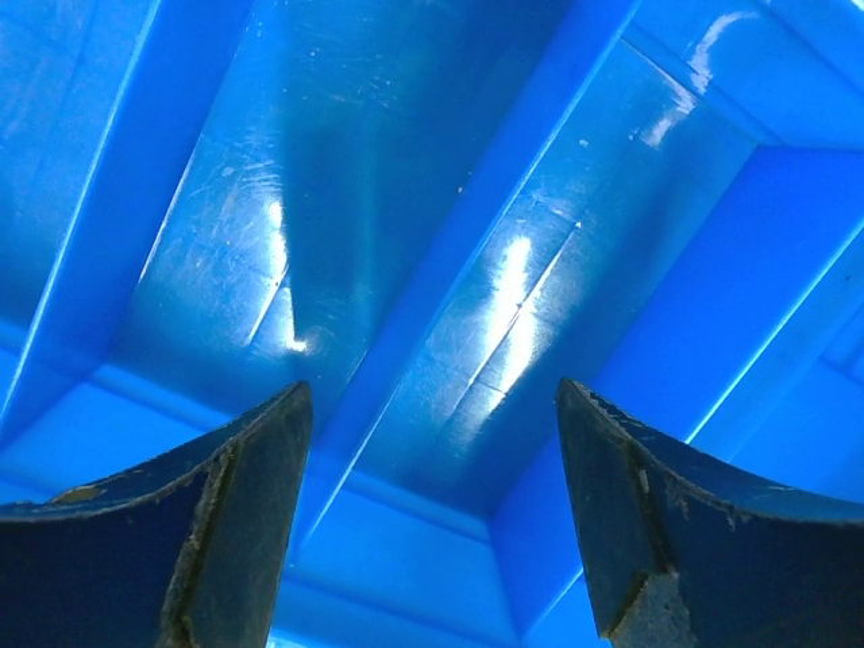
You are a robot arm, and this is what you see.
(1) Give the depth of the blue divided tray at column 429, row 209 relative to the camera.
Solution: About 18.0 centimeters.
